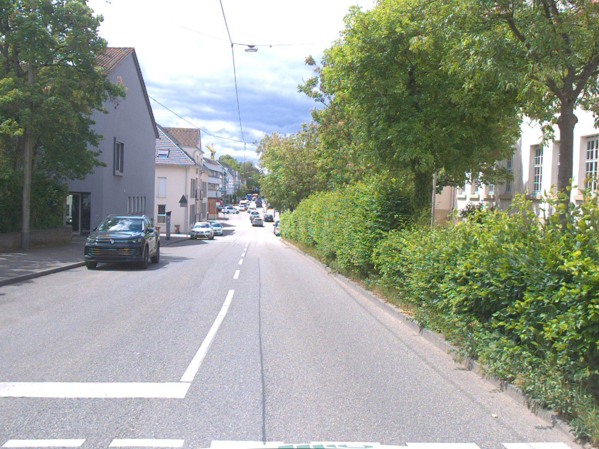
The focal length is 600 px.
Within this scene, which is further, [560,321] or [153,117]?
[153,117]

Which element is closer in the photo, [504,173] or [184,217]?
[504,173]

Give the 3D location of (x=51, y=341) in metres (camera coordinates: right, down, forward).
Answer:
(-3.07, 1.38, 7.46)

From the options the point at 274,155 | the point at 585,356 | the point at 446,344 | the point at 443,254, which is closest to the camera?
the point at 585,356

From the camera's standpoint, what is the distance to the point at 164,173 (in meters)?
67.7

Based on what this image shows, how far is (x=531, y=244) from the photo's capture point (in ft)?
18.5

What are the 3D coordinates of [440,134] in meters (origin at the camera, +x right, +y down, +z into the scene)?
(2.66, -1.63, 11.43)

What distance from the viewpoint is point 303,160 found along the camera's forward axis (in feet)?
134

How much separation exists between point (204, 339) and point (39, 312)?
361 cm

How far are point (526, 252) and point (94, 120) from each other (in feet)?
90.0

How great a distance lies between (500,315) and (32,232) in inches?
928

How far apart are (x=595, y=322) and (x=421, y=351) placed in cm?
316

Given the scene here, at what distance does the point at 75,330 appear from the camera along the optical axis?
8197 mm

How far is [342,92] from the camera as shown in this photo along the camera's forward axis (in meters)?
14.5

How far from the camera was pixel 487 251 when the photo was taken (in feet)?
20.5

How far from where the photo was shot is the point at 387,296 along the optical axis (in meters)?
11.9

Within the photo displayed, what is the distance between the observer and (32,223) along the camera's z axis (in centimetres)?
2759

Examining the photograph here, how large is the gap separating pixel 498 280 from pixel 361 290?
26.4 ft

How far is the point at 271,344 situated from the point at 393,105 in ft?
20.5

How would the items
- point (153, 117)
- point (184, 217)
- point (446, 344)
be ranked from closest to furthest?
point (446, 344), point (153, 117), point (184, 217)

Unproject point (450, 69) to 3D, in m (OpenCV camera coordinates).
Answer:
(1.92, -1.88, 7.69)

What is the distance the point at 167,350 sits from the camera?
22.7 feet

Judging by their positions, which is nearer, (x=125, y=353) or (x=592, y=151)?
(x=125, y=353)
